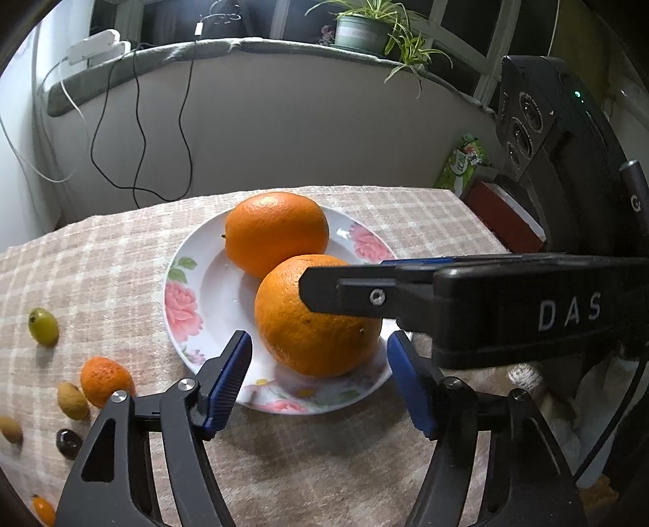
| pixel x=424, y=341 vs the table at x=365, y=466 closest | The table at x=365, y=466 |
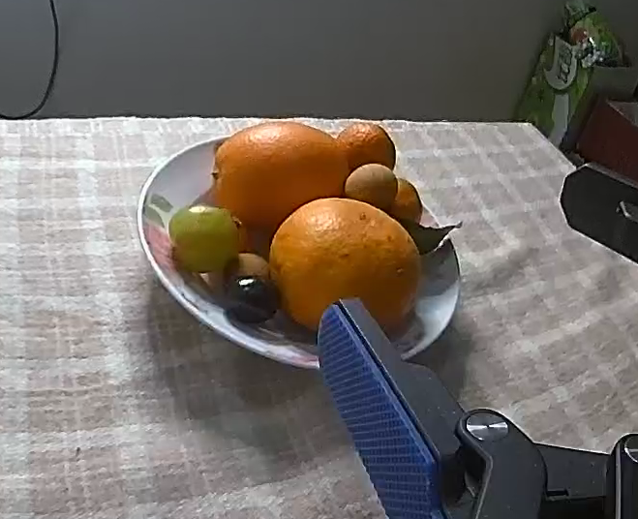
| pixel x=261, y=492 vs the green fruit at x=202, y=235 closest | Pixel x=261, y=492 |
